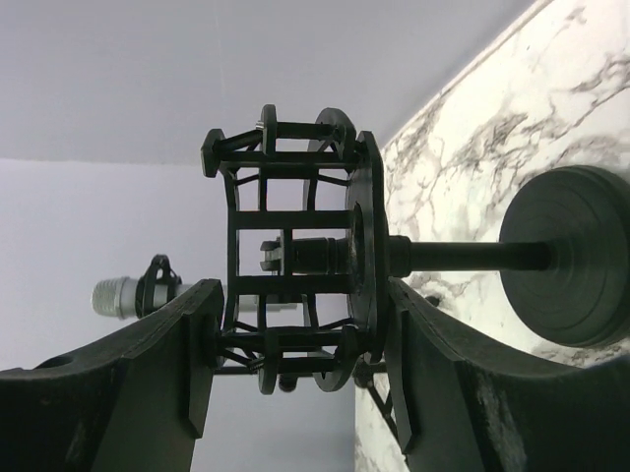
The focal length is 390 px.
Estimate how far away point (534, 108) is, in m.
0.28
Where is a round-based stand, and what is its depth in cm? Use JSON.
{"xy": [572, 208], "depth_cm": 22.0}
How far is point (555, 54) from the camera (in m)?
0.26
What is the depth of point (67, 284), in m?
0.66
